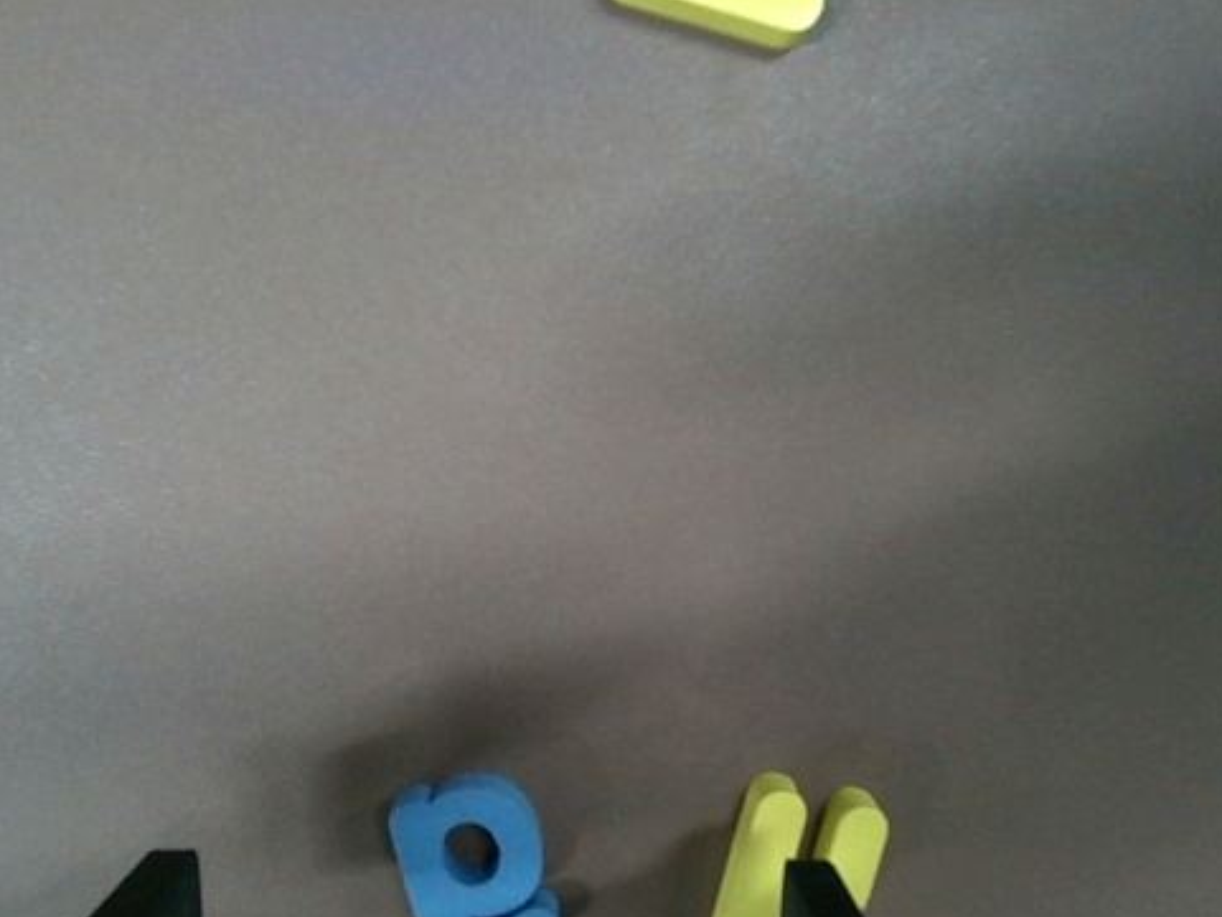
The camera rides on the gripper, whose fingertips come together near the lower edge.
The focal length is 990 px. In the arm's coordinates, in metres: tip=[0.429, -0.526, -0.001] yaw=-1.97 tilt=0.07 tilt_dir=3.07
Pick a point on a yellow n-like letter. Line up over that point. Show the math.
Yellow n-like letter: pixel (758, 875)
Going straight down, the gripper lands at: (492, 906)
Gap right in the picture: about 0.044 m
Gap up in the picture: about 0.003 m
Picture right, in the arm's axes = (cos(yaw), sin(yaw)) = (cos(-1.97), sin(-1.97)) = (-0.389, -0.921)
Picture up, in the arm's axes = (-sin(yaw), cos(yaw)) = (0.921, -0.389)
Move = gap right * picture right + gap up * picture up = 0.044 * (-0.389, -0.921) + 0.003 * (0.921, -0.389) = (-0.014, -0.042) m
New position = tip + move = (0.429, -0.526) + (-0.014, -0.042) = (0.415, -0.568) m
Distance to move = sqrt((-0.014)^2 + (-0.042)^2) = 0.044 m
Lined up before the move (within 0.02 m)? 0.044 >= 0.02, so no
